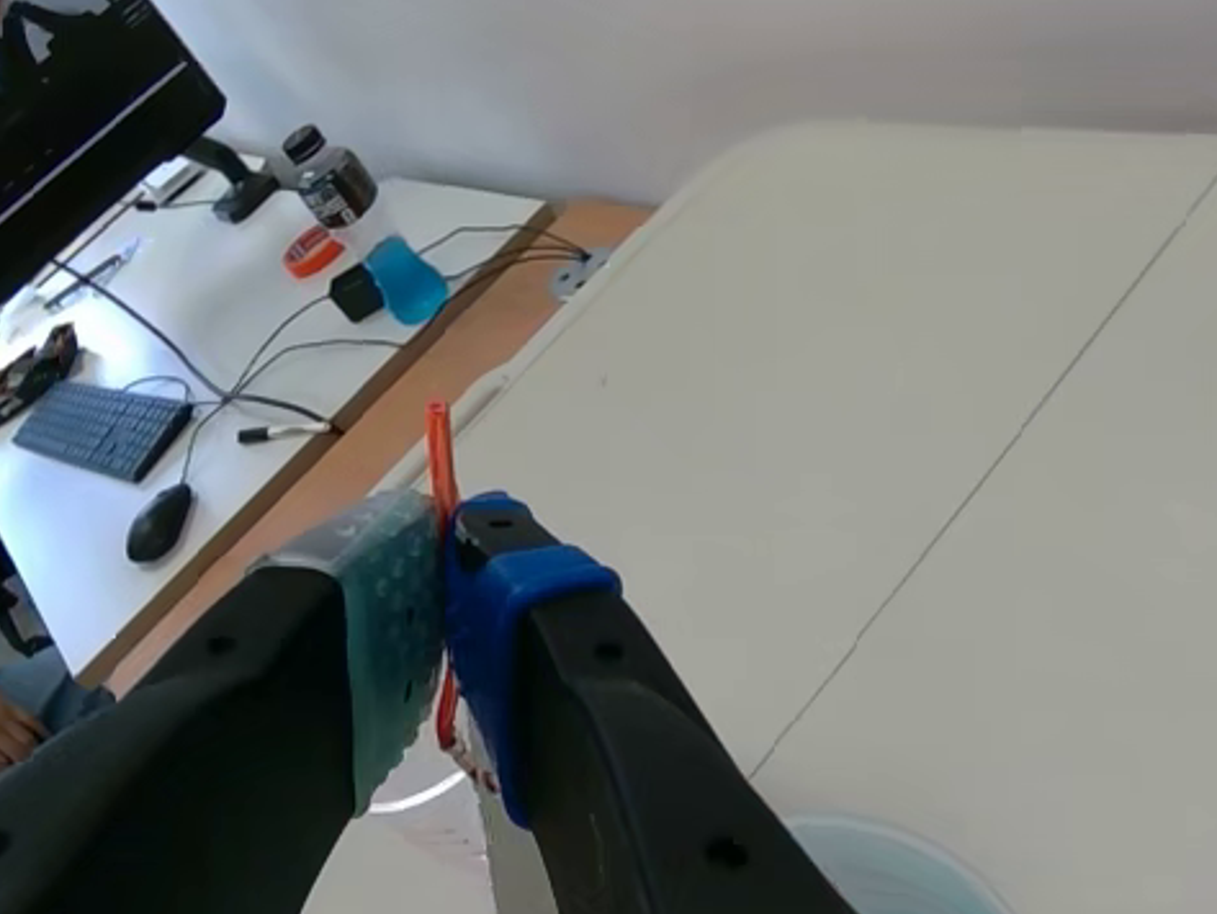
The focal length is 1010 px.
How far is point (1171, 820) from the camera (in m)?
0.27
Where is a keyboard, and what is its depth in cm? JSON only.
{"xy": [83, 426], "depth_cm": 134.2}
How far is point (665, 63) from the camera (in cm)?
84.4
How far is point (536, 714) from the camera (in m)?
0.10
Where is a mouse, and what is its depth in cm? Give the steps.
Location: (158, 526)
Opposite edges: (128, 558), (192, 494)
Size in the image = √((192 - 128)² + (558 - 494)²) = 91 px
Physical size ≈ 9.3 cm
Distance from the camera = focal length × physical size / size in the image = 1010 × 9.3 / 91 = 103.2 cm
